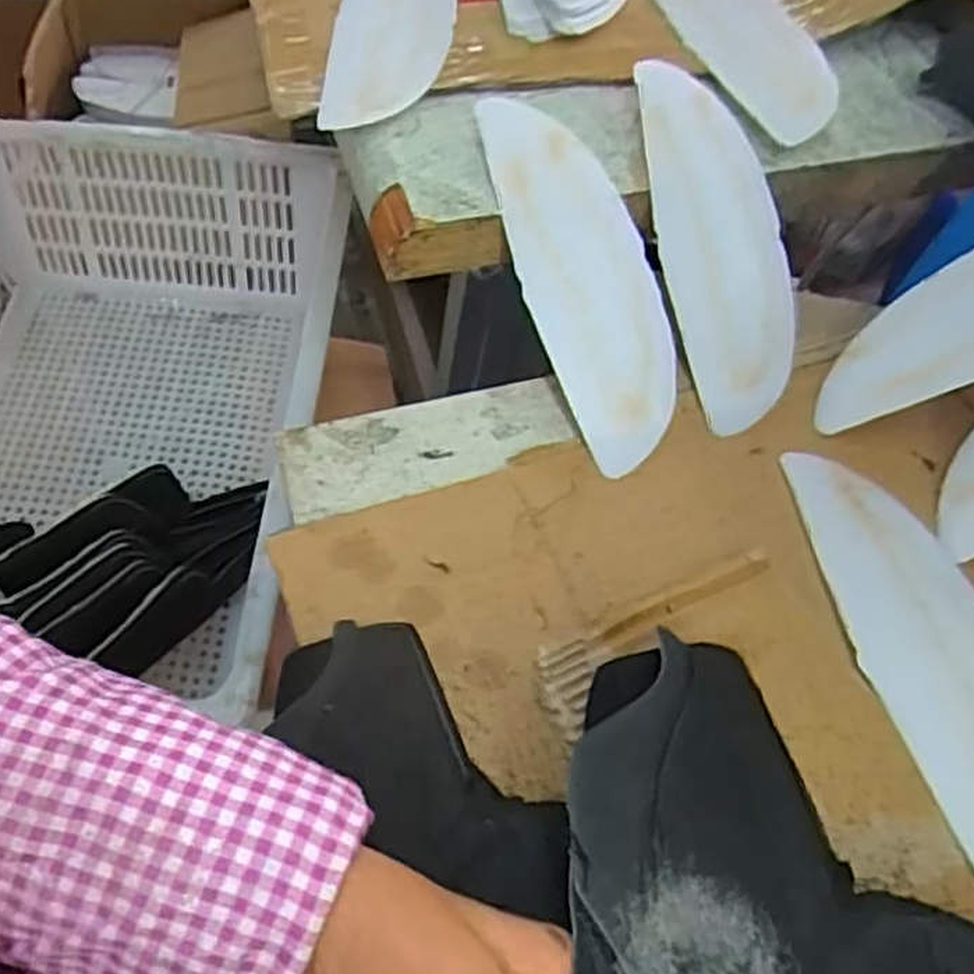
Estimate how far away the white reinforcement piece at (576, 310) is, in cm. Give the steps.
Endpoints: (501, 95), (636, 469)
Real size ≈ 21.7 cm
Apparent size = √((636 − 501)² + (469 − 95)²) = 398 px
Focal length ≈ 880 px
Depth = focal length × real size ÷ apparent size = 880 × 21.7 ÷ 398 = 48.0 cm
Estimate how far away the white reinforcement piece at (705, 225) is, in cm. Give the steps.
Endpoints: (662, 62), (745, 431)
Real size ≈ 21.3 cm
Apparent size = √((745 − 662)² + (431 − 62)²) = 378 px
Depth = focal length × real size ÷ apparent size = 880 × 21.3 ÷ 378 = 49.6 cm
